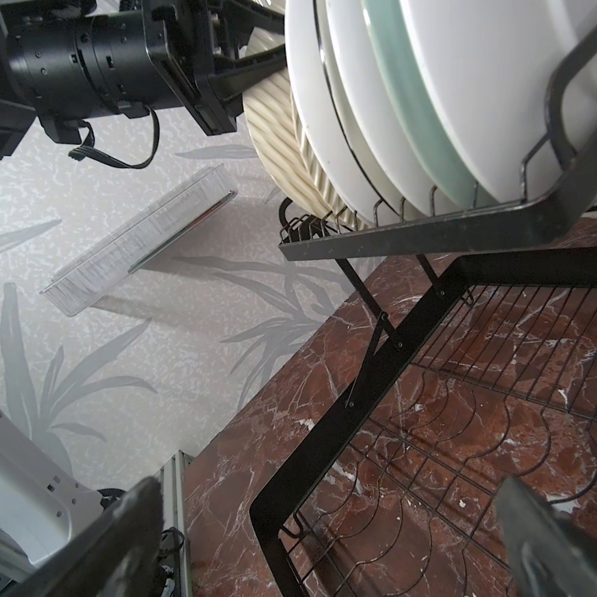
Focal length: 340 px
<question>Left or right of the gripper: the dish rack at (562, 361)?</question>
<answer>right</answer>
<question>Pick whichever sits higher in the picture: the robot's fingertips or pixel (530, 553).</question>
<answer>the robot's fingertips</answer>
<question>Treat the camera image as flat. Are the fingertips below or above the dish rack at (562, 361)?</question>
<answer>below</answer>
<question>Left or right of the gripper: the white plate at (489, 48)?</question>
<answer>right</answer>
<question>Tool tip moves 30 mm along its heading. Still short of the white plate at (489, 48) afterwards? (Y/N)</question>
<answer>Y</answer>
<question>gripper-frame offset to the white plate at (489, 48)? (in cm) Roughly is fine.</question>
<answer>5 right, 11 up, 8 forward</answer>
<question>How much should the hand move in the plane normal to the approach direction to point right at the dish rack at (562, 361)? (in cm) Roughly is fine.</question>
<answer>24 right, 12 down</answer>
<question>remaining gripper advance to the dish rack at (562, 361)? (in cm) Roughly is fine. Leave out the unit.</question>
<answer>22</answer>
